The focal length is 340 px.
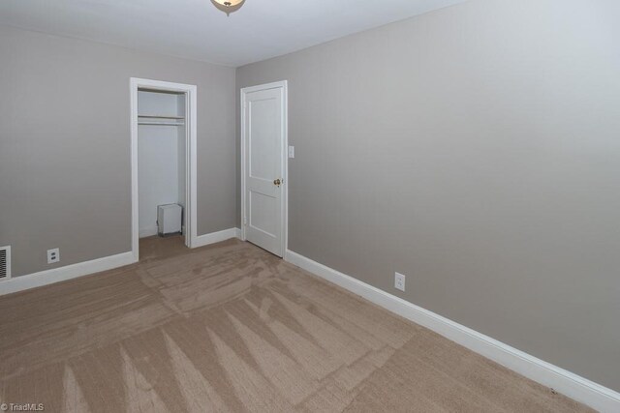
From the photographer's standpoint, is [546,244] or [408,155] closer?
[546,244]

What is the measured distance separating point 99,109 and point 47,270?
1.64 meters

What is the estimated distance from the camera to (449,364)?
2201mm

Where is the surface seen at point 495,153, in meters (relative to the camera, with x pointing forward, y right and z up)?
(2.14, 1.17, 0.34)

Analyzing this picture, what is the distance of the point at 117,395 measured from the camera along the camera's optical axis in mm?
1880

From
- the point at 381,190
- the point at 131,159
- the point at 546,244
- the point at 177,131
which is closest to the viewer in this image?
the point at 546,244

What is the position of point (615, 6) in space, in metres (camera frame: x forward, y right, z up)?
(1.67, 1.50, 0.99)

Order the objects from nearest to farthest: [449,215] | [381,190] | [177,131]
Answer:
1. [449,215]
2. [381,190]
3. [177,131]

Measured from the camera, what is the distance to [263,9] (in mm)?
2398

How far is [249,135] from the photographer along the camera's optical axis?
425 centimetres

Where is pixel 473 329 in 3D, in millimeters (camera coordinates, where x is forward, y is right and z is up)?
(2361, 1136, -856)

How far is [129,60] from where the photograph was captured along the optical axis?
11.5 feet

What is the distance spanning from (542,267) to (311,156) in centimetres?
218

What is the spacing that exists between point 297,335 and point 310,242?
126cm

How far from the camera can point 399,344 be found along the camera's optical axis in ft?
7.85

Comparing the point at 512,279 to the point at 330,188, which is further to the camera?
the point at 330,188

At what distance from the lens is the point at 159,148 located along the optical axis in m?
4.66

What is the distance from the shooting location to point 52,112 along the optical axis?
10.2ft

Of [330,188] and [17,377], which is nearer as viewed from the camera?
[17,377]

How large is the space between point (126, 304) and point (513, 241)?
9.88 ft

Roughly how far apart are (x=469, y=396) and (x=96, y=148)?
3.79 metres

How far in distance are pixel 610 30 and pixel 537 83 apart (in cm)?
36

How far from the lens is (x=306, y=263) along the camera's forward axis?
366 centimetres
